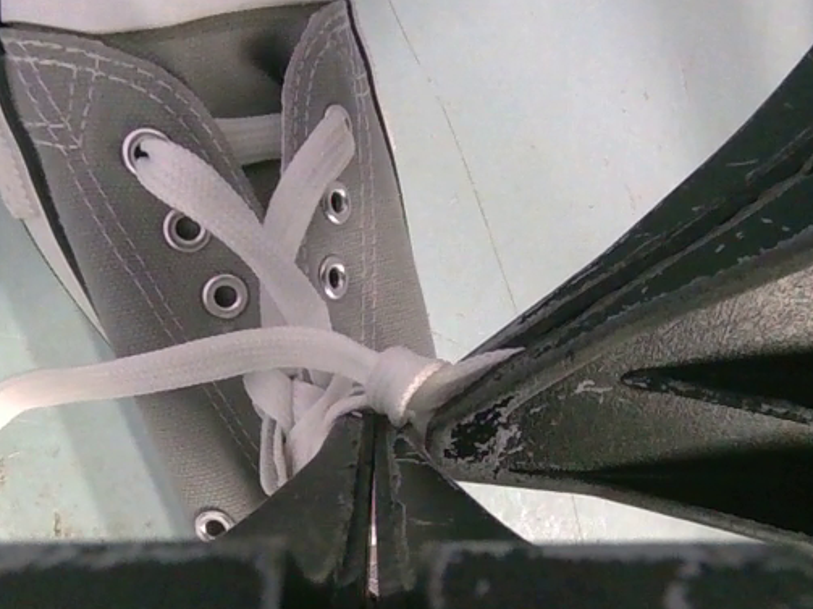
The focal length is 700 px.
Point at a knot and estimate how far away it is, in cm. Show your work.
Position in the image: (403, 369)
Endpoints: (378, 411), (416, 353)
Apparent size = √((416 − 378)² + (411 − 353)²) = 69 px
Physical size ≈ 1.2 cm
Distance = focal length × physical size ÷ apparent size = 700 × 1.2 ÷ 69 = 12.2 cm
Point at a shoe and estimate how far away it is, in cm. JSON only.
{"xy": [165, 78], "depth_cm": 13.1}
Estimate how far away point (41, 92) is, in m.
0.13
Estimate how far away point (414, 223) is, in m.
0.21
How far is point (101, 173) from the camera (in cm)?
13.0
